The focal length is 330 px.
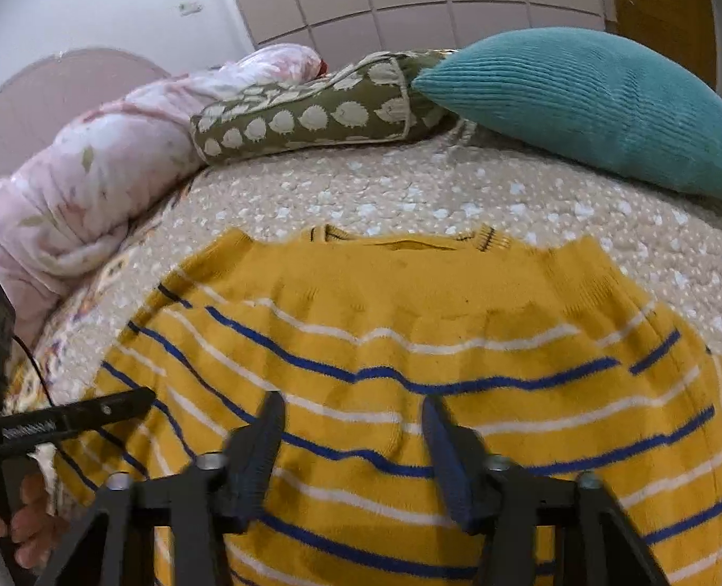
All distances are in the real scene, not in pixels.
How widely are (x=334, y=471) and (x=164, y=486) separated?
0.072 m

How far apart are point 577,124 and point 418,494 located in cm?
30.2

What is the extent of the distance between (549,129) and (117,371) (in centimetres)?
41.2

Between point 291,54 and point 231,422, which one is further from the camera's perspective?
point 291,54

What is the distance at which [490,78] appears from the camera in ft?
0.727

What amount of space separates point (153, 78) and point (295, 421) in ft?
5.691

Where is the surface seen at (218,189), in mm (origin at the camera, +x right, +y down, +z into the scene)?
(-208, -156, 431)

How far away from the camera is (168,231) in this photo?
1.288 ft

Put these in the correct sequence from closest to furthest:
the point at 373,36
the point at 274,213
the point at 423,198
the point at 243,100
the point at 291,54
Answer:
the point at 423,198
the point at 274,213
the point at 243,100
the point at 291,54
the point at 373,36

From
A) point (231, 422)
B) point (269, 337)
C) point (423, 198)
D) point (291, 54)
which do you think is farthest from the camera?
point (291, 54)

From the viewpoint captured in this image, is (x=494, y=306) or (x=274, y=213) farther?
(x=274, y=213)

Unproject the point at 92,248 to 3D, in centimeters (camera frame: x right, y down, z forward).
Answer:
(-43.7, -8.2, 39.4)

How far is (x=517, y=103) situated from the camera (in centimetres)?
22.6

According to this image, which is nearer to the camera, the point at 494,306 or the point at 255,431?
the point at 255,431

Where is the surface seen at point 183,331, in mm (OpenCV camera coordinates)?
(-116, 24, 189)

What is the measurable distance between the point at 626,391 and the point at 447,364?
8.7 centimetres

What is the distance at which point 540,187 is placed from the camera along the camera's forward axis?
0.785 ft

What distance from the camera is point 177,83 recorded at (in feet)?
1.549

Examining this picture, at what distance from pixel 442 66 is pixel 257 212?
0.247 m

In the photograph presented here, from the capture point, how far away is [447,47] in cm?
137.5

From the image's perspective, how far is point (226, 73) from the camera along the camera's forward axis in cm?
58.1

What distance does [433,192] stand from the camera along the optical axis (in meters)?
0.282

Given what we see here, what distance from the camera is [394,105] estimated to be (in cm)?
31.0
